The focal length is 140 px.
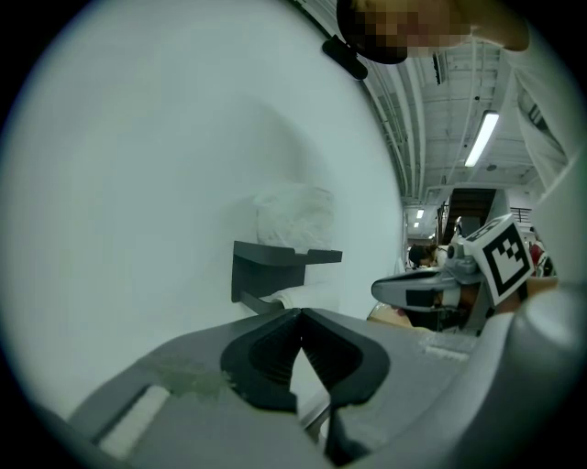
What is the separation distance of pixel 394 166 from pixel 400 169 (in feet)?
0.39

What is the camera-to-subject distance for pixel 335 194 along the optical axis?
39.9 cm

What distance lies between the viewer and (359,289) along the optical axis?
623 mm

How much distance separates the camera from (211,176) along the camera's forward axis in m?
0.16

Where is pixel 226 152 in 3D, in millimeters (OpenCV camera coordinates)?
(-101, -123, 172)

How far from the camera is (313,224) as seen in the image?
19.0cm

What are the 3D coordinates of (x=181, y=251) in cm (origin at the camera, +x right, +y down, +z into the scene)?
(-14.0, 1.9, 14.2)

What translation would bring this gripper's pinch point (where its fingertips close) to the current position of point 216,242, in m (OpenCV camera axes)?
(-0.116, -0.045, 0.066)

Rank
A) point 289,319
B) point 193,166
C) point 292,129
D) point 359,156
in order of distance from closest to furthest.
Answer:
point 289,319 → point 193,166 → point 292,129 → point 359,156

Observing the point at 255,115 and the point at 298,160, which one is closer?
the point at 255,115

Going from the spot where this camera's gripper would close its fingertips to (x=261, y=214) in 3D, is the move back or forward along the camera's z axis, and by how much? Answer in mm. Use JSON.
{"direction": "forward", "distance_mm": 94}

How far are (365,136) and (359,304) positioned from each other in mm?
962

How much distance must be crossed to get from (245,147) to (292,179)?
4.31 inches

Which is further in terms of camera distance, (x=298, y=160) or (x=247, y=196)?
(x=298, y=160)

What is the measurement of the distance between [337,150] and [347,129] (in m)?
0.19

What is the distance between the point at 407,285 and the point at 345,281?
374 mm

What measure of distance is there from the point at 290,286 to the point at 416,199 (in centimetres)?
373.0

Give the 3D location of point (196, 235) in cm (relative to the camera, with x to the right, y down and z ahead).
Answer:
(-12.6, -0.1, 15.6)

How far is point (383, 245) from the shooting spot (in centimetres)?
100.1

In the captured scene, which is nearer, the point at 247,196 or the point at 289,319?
the point at 289,319

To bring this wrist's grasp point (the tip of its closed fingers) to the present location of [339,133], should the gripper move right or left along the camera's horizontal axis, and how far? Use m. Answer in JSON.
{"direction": "right", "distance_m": 0.155}

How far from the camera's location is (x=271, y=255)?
0.451 feet

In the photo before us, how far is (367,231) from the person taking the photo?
2.135 ft

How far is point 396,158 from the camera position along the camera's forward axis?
162.1cm

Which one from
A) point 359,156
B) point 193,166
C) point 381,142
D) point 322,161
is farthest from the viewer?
point 381,142

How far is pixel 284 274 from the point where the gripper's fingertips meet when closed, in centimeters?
16.3

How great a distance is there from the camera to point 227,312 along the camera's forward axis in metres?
0.19
